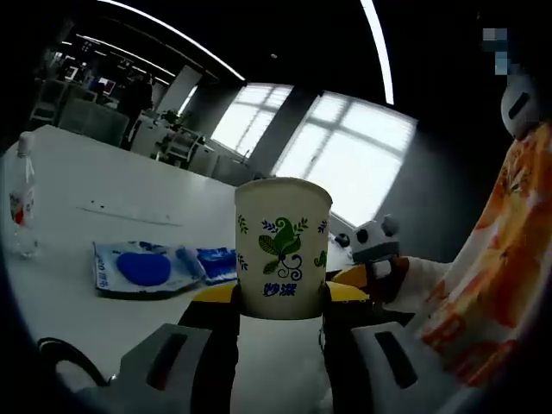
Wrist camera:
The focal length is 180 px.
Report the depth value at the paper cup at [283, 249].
around 0.3 feet
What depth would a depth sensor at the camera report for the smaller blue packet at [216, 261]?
around 1.2 feet
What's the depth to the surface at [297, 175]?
around 9.1 feet
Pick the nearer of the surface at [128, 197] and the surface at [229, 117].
the surface at [128, 197]
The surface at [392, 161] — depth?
around 6.8 feet
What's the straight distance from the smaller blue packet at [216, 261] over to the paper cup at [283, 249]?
around 1.1 feet
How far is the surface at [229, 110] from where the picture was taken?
around 13.2 feet
